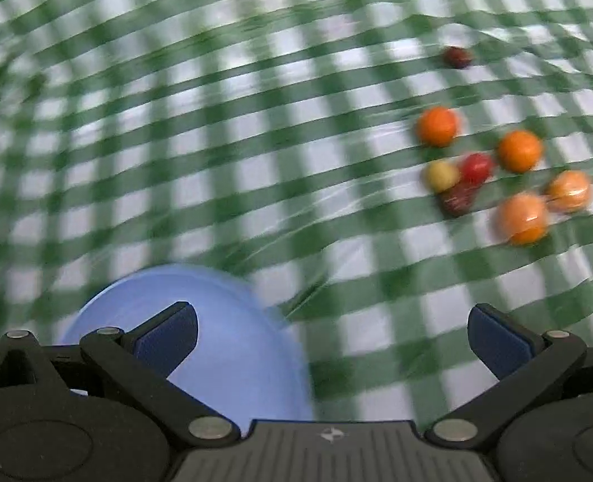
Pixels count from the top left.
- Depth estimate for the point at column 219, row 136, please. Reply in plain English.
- The distance between the camera and the point at column 219, row 136 comes out to 38.9 cm.
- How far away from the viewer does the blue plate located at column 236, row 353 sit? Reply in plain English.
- From the lens, the blue plate located at column 236, row 353 is about 28.1 cm away.
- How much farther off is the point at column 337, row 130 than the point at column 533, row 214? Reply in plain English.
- Along the optical axis, the point at column 337, row 130 is offset behind the point at column 533, row 214 by 9.9 cm.
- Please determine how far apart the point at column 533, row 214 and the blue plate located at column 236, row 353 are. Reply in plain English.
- The direct distance between the point at column 533, row 214 and the blue plate located at column 236, row 353 works out to 23.7 cm.
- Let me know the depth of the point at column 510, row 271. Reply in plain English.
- From where the picture was taken, the point at column 510, row 271 is about 28.0 cm away.
